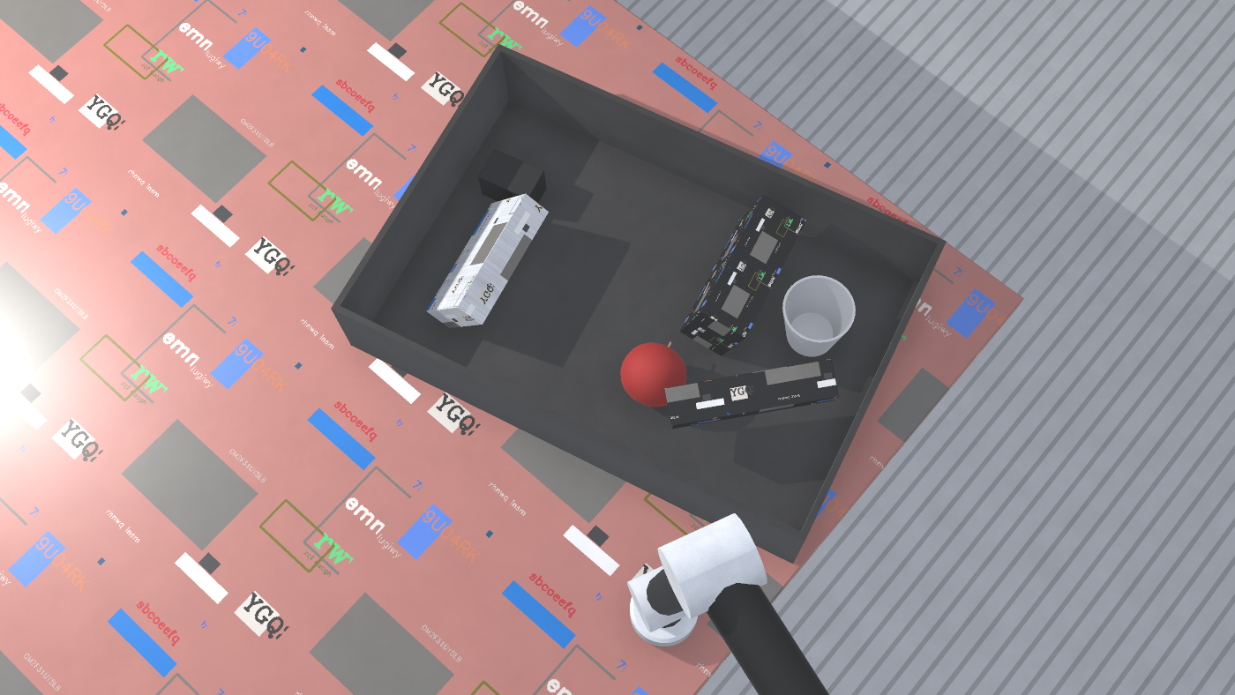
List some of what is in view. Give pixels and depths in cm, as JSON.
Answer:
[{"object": "cup", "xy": [817, 314], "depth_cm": 168.9}]

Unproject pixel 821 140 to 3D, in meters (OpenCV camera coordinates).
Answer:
(0.374, -0.378, 2.499)

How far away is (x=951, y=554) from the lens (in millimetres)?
2226

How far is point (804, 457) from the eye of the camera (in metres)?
1.629

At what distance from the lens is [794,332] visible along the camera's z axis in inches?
62.88

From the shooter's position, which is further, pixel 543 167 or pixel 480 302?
pixel 543 167

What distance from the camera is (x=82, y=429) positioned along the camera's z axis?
65.20 inches

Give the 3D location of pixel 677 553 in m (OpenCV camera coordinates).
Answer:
(0.045, 0.154, 1.021)

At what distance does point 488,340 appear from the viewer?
5.534 ft

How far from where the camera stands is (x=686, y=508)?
1598mm

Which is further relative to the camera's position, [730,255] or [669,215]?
[669,215]

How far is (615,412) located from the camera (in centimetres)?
165.2

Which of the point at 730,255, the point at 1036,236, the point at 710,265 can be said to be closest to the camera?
the point at 730,255

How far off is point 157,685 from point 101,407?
348 millimetres

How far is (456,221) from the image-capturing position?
5.725 ft

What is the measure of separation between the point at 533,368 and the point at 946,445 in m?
0.910

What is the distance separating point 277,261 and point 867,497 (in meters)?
1.059

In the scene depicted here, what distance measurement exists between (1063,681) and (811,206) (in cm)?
97.0
